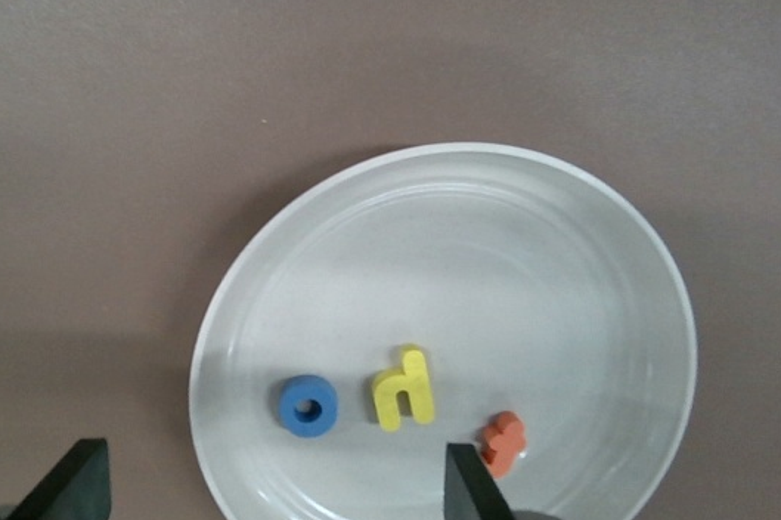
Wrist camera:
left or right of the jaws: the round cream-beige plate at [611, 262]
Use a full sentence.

To bring the tool in line with the round cream-beige plate at [611, 262], nudge it right.

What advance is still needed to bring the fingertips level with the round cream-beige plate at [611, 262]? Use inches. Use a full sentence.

To be level with the round cream-beige plate at [611, 262], the gripper must still advance 2.5 in.

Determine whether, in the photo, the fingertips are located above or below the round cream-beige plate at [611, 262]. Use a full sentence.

The fingertips appear below the round cream-beige plate at [611, 262] in the photo.

